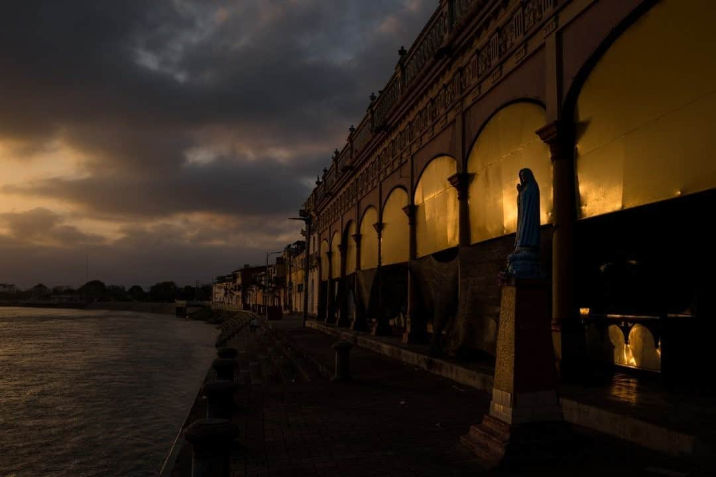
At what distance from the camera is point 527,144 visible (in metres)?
10.8

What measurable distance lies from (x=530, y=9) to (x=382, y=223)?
40.3 feet

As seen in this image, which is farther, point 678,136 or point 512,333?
point 678,136

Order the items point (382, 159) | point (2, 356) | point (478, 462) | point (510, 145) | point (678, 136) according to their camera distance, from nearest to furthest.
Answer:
point (478, 462)
point (678, 136)
point (510, 145)
point (382, 159)
point (2, 356)

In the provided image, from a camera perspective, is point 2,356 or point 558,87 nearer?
point 558,87

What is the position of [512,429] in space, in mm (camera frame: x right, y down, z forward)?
(1664, 2064, 5453)

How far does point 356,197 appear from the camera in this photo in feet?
88.6

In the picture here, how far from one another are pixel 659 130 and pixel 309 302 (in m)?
43.0

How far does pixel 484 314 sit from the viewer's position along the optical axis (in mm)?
10297

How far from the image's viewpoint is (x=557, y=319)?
9148 mm

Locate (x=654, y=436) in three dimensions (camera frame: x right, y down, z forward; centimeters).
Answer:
(337, 225, 573)

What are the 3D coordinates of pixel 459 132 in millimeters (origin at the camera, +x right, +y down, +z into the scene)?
(2806, -2953, 14023)

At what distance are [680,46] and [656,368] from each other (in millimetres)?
5452

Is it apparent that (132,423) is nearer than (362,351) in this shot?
Yes

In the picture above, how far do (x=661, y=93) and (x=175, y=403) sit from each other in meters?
13.9

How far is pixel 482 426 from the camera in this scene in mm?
5953

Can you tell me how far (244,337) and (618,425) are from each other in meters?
25.2

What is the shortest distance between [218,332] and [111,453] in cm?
4931

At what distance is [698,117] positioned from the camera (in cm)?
677

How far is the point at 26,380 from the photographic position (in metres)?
20.0

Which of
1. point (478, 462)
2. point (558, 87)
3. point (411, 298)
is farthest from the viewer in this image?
point (411, 298)

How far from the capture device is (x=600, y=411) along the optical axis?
6613 millimetres

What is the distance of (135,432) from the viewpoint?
11.0m
